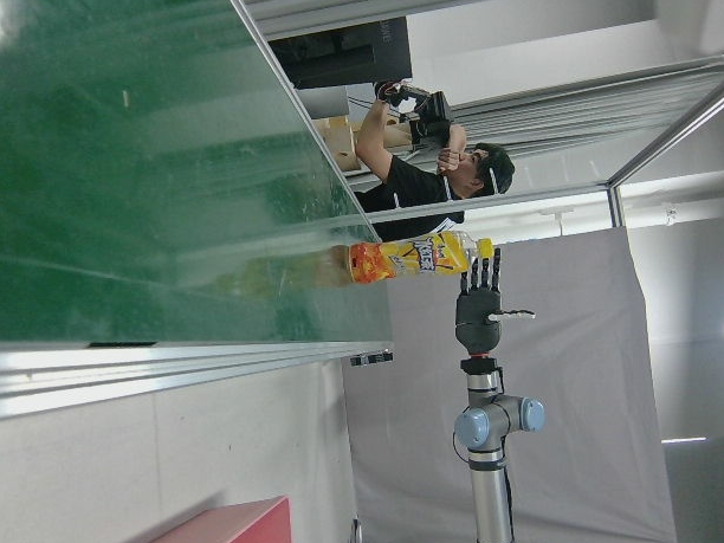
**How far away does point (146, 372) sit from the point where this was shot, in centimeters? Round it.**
23 cm

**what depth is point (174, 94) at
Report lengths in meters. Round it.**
0.29 m

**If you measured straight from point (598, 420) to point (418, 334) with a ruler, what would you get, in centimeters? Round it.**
58 cm

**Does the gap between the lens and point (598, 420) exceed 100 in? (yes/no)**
No

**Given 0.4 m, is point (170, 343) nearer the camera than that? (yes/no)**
Yes

